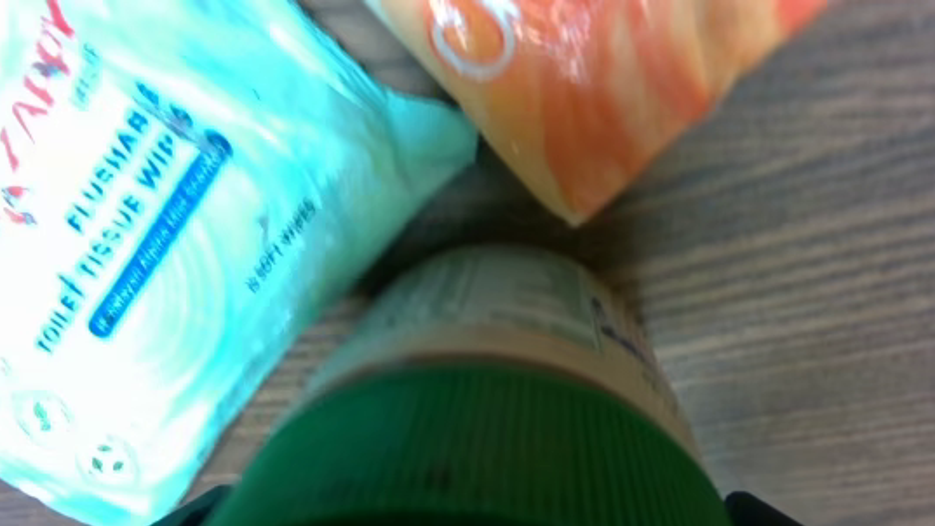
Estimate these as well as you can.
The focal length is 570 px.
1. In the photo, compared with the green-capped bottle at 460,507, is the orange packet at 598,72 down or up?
Up
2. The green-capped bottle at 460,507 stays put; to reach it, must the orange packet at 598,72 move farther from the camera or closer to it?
Closer
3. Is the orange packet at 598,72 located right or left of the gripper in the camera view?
Right
